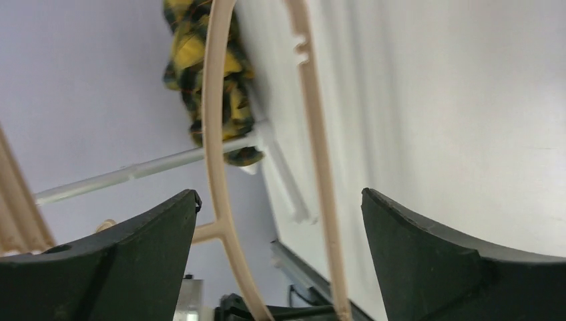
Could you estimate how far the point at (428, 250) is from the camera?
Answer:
Depth: 8.3 centimetres.
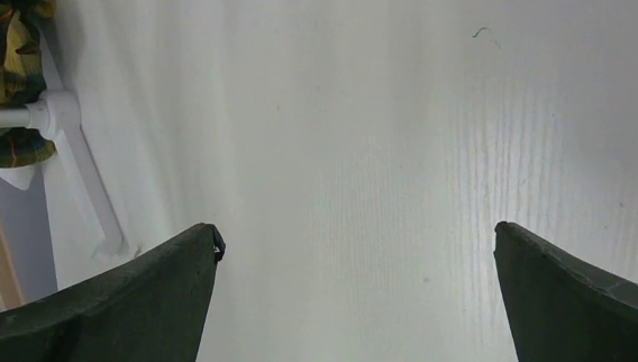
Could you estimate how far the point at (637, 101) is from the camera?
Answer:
Depth: 22.6 centimetres.
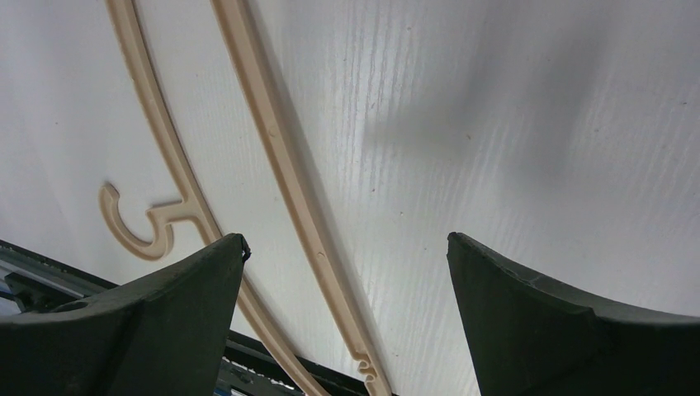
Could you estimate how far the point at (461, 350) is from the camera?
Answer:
Depth: 23.1 centimetres.
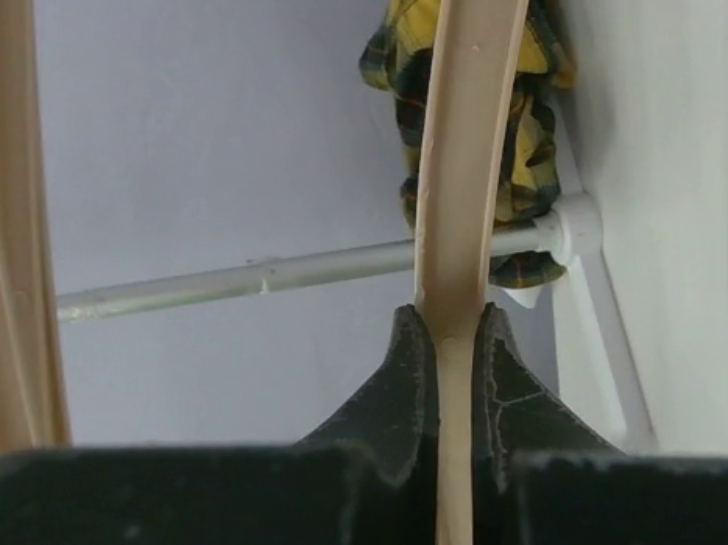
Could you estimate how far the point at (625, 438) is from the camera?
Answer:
Depth: 47.5 centimetres.
